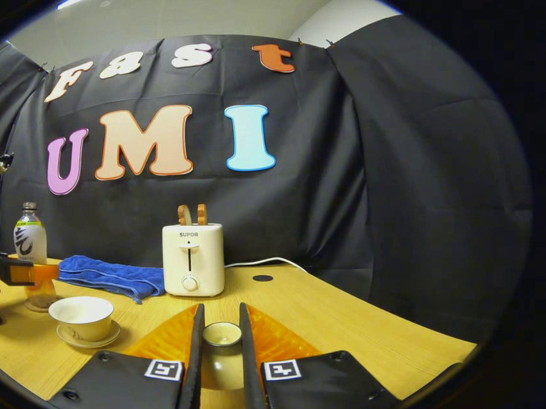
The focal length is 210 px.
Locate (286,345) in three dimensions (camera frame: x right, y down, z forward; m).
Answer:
(0.012, 0.080, 0.083)

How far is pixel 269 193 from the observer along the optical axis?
0.688 m

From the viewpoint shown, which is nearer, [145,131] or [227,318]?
[227,318]

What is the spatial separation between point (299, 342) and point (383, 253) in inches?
24.94

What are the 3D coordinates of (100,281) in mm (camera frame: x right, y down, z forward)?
(-384, 202, 321)

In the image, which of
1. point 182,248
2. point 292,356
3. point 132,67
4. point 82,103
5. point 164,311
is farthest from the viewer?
point 132,67

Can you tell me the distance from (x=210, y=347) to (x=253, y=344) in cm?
3.0

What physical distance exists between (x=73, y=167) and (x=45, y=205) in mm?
248

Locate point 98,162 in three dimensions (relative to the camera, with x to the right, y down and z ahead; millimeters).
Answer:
(-642, -197, 562)

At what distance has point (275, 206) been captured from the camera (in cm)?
68.5

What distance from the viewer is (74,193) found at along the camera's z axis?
1.730ft

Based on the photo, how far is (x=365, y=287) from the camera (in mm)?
625

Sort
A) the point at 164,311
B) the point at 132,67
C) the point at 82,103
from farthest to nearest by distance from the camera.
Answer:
the point at 132,67
the point at 82,103
the point at 164,311

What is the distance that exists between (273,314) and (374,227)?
49.8 centimetres

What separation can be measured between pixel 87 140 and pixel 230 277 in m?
0.819

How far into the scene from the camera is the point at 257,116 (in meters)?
0.746

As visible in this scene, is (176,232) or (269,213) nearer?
(176,232)

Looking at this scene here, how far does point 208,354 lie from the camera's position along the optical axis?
8.6cm

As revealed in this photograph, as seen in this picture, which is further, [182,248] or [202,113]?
[202,113]

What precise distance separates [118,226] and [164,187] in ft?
0.788

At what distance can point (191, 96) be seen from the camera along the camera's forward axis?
2.288 ft

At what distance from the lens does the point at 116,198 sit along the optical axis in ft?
1.926

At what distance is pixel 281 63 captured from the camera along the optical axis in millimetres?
849
